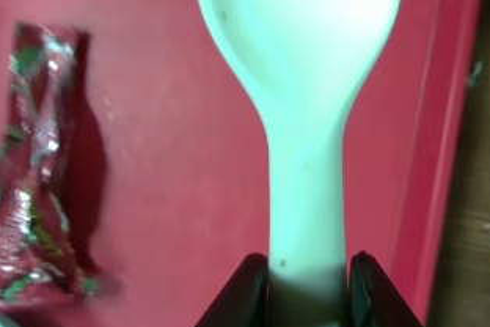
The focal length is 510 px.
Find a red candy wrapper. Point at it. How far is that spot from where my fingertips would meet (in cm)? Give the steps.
Where the fingertips would meet: at (306, 278), depth ≈ 9.5 cm
Red candy wrapper: at (24, 272), depth ≈ 21.2 cm
Forward = object depth - fingertip depth = 21.2 - 9.5 = 11.7 cm
Right of the fingertips ≈ -11.9 cm
Down from the fingertips ≈ 4.1 cm
Straight-line distance = √(forward² + right² + down²) = √(11.7² + (-11.9)² + 4.1²) = 17.2 cm
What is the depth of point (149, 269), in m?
0.226
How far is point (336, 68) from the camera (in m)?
0.095
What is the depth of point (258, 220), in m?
0.221
